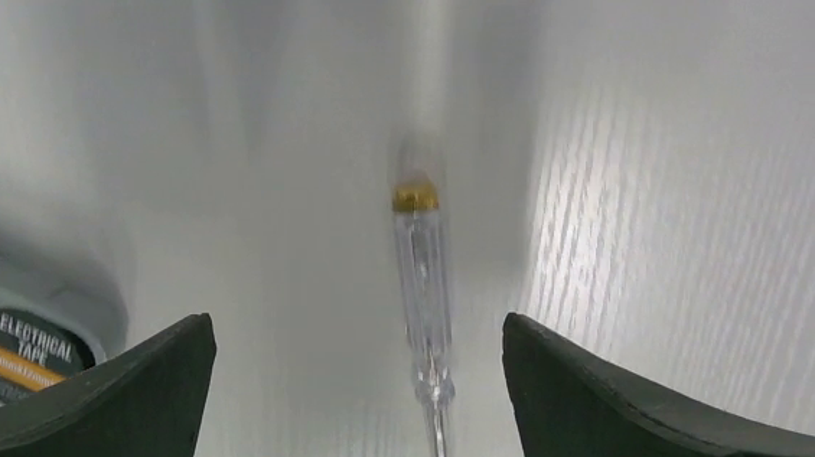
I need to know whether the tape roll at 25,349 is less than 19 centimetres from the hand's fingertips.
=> Yep.
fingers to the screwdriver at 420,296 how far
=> 4.4 centimetres.
